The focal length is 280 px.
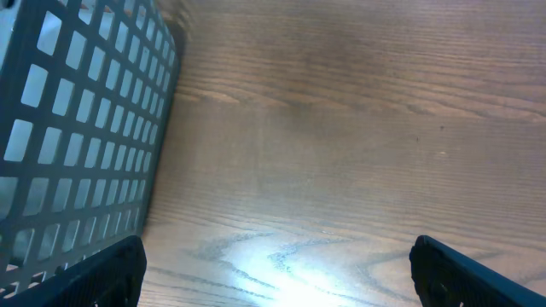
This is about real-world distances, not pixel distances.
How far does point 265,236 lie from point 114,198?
19.4cm

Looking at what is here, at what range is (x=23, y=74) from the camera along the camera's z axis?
0.159m

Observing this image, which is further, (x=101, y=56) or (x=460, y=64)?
(x=460, y=64)

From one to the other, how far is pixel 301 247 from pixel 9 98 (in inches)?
13.08

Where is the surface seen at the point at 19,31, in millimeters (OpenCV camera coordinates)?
(-142, -68, 152)

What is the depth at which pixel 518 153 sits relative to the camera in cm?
37.3

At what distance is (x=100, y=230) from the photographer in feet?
0.901

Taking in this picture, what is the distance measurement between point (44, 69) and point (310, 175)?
303 mm

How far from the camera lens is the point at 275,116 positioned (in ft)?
1.326

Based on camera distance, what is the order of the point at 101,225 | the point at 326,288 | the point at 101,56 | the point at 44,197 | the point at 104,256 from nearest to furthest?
the point at 104,256 < the point at 44,197 < the point at 101,56 < the point at 101,225 < the point at 326,288

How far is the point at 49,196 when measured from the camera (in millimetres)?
198

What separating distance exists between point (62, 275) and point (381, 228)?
37.1cm

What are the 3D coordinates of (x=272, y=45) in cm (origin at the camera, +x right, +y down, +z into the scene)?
(-0.4, -16.4, 41.7)

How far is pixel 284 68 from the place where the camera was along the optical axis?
0.412 m

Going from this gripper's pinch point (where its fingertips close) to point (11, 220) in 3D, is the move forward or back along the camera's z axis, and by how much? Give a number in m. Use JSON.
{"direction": "forward", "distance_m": 0.074}

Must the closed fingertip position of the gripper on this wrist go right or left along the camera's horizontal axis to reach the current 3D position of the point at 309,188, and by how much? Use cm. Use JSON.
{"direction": "right", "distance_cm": 4.8}

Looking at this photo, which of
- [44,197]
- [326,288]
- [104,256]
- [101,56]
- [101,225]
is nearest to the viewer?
[104,256]

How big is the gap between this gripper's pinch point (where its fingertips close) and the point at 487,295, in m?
0.059

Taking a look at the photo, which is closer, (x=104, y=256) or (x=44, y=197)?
(x=104, y=256)

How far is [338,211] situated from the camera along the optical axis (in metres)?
0.382

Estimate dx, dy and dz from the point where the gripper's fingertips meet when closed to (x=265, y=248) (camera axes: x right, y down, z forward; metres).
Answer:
(-0.012, 0.097, 0.287)

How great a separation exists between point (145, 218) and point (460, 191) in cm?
44.0

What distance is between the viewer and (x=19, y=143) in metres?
0.165

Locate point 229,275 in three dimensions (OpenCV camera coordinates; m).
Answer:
(-0.063, 0.167, 0.382)

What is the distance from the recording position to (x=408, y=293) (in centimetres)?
36.3

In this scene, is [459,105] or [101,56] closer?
[101,56]

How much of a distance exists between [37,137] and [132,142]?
5.03 inches
